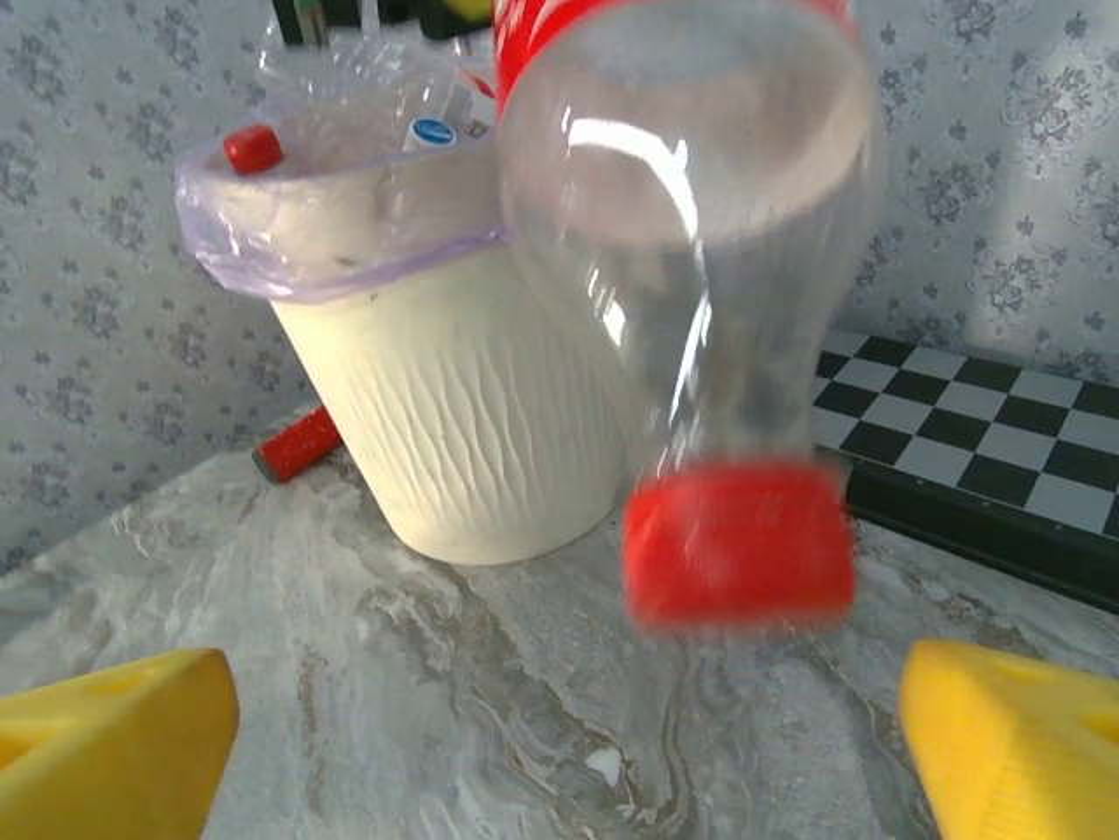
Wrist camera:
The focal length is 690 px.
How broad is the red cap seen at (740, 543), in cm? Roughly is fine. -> Around 2 cm
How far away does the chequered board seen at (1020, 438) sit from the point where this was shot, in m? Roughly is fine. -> Around 0.47 m
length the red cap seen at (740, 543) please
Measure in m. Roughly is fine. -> Around 0.03 m
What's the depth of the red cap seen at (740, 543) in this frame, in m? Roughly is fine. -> Around 0.08 m
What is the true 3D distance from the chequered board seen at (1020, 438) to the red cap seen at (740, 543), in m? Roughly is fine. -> Around 0.49 m
